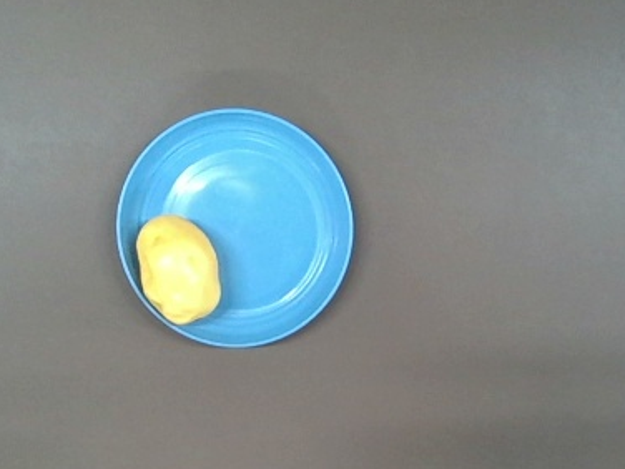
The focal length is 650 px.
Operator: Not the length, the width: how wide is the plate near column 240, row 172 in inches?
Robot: Roughly 7.9 inches.
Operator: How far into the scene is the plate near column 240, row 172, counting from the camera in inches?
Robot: Roughly 21.7 inches.
